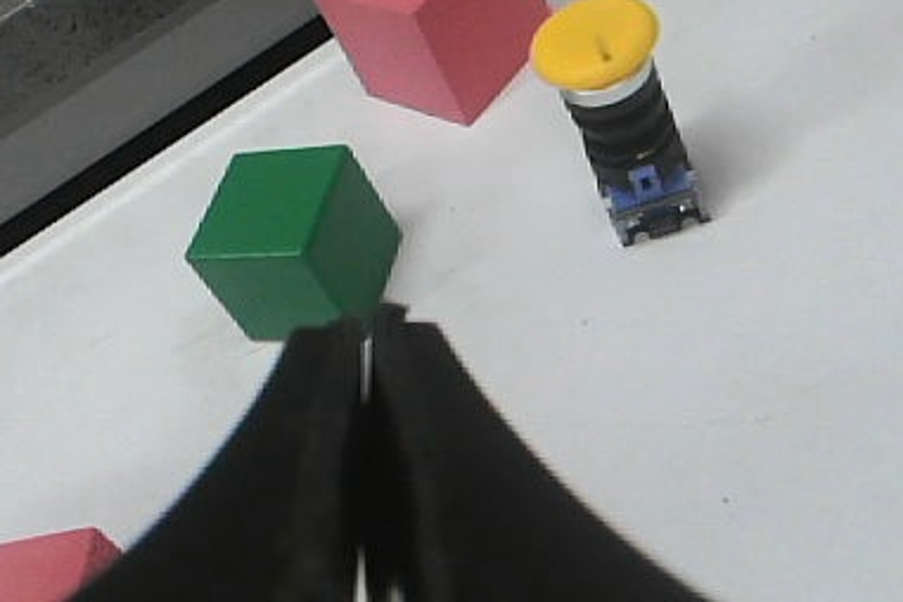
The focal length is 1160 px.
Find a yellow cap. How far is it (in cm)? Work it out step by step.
Location: (593, 43)
Edge pixels: (532, 43), (652, 43)
Size in the image = 652 - 532 = 120 px
Physical size ≈ 3.6 cm
Depth = focal length · physical size / size in the image = 1160 · 3.6 / 120 = 34.8 cm
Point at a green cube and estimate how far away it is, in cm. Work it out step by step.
Location: (295, 245)
Edge pixels: (187, 250), (398, 235)
Size in the image = √((398 - 187)² + (250 - 235)²) = 212 px
Physical size ≈ 7.5 cm
Depth = focal length · physical size / size in the image = 1160 · 7.5 / 212 = 41.0 cm
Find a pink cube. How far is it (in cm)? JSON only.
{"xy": [432, 5], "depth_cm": 42.4}
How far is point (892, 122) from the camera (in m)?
0.366
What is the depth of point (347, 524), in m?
0.091
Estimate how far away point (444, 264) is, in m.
0.408
